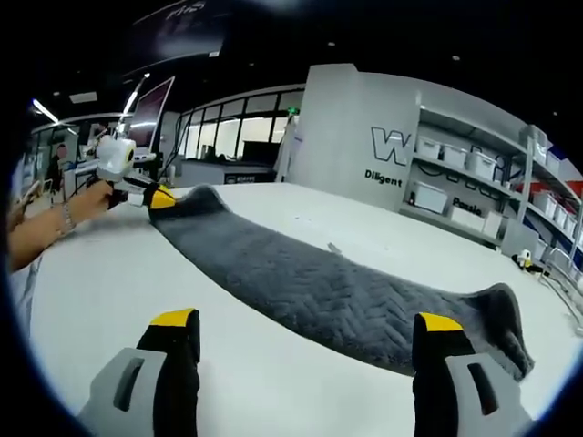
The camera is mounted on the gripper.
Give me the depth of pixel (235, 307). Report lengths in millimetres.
174

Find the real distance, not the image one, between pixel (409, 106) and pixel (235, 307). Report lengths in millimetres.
2924

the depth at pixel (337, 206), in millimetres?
747

